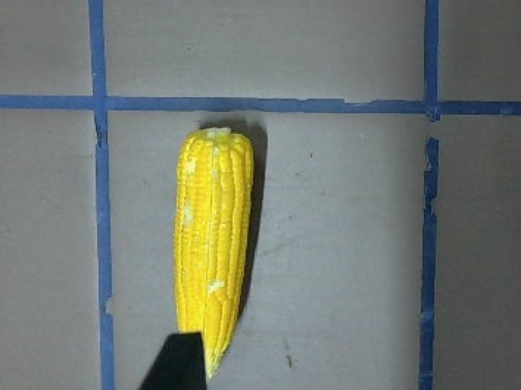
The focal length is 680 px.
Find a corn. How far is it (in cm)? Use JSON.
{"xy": [214, 165], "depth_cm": 44.8}
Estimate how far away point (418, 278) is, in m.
0.502
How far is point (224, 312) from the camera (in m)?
0.468
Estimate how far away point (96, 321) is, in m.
0.511
